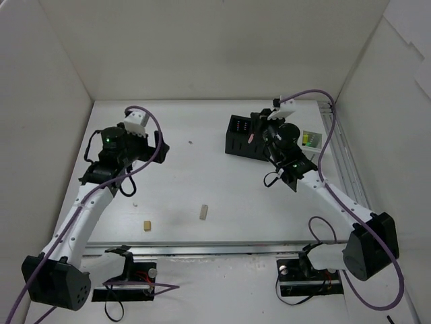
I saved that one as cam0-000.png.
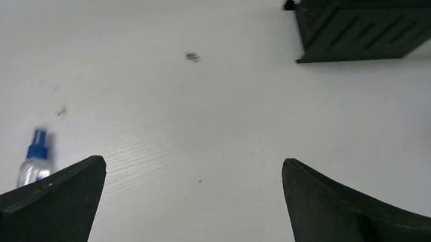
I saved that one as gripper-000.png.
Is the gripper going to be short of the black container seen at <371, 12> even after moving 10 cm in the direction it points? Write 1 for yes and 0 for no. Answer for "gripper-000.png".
1
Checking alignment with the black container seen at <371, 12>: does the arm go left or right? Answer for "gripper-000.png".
Right.
